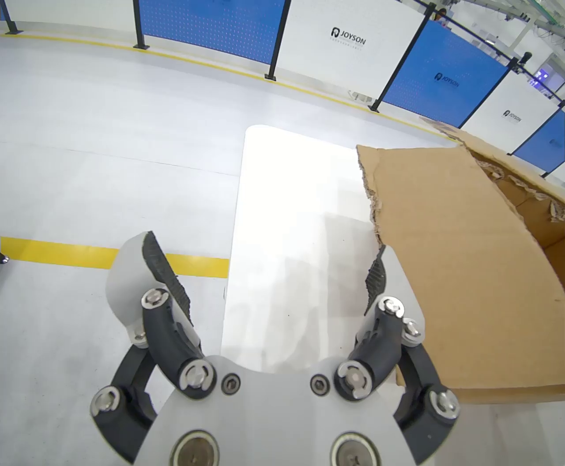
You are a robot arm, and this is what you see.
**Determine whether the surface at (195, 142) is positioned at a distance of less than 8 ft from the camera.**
Yes.

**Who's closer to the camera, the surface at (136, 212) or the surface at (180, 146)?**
surface at (136, 212)

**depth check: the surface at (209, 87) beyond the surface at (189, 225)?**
Yes.

